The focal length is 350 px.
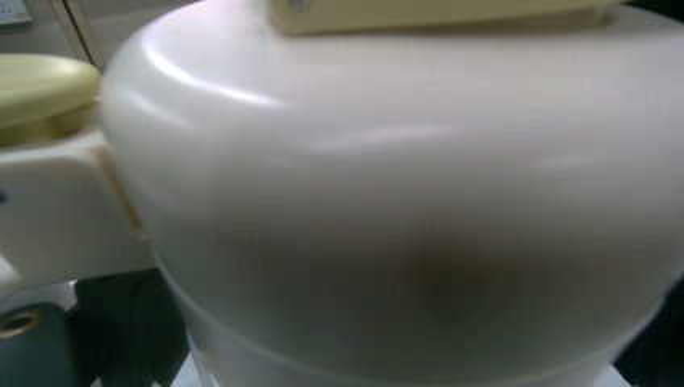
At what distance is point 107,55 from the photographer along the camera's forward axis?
3.639ft

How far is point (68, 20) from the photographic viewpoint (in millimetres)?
1009

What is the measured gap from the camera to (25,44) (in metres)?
0.965
